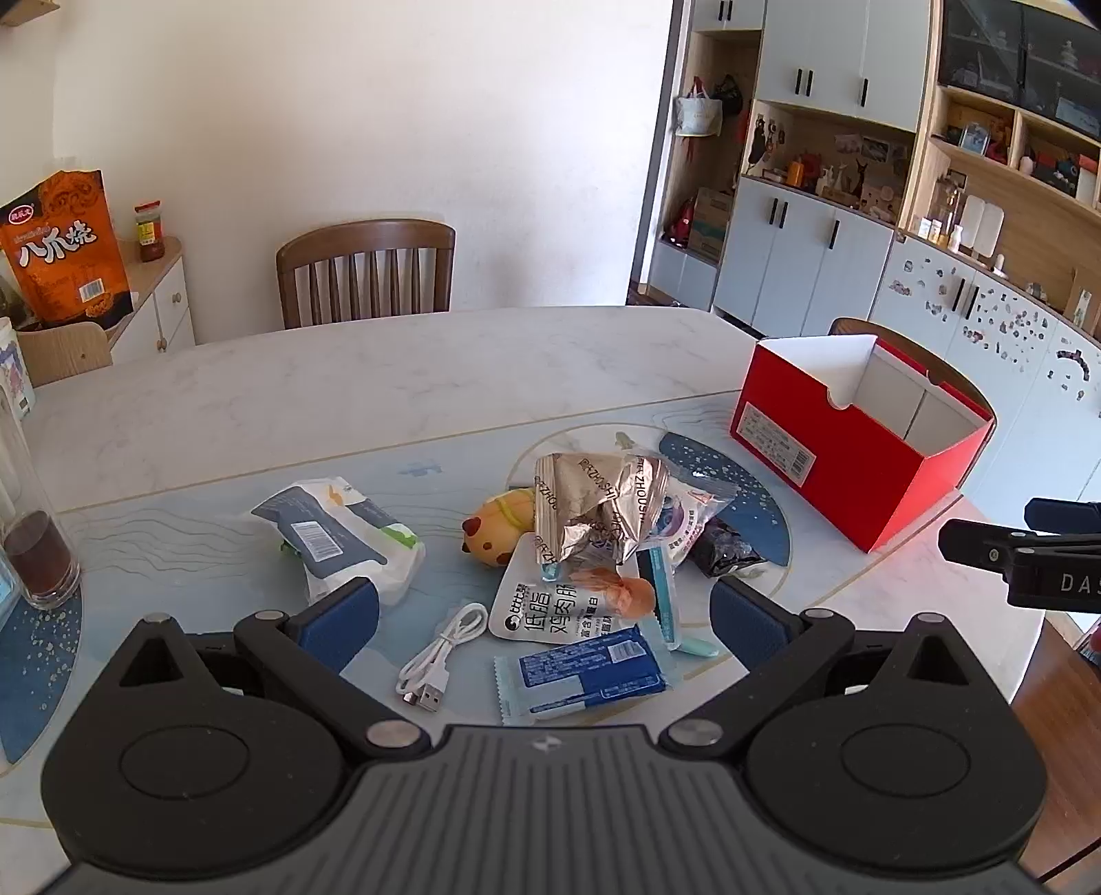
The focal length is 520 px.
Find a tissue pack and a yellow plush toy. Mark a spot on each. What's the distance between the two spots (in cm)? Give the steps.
Tissue pack: pixel (341, 538), depth ≈ 29.5 cm
Yellow plush toy: pixel (499, 527), depth ≈ 33.5 cm
Offset in the image plane ≈ 9.4 cm
Depth offset = 33.5 − 29.5 = 4.0 cm
Straight-line distance = √(offset in the image plane² + depth offset²) = √(9.4² + 4.0²) = 10.2 cm
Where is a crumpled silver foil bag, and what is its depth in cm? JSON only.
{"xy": [596, 507], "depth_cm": 31.3}
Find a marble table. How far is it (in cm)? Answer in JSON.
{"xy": [345, 386], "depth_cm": 52.9}
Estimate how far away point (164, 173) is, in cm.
81.0
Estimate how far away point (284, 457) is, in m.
0.420
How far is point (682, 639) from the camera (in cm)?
31.4
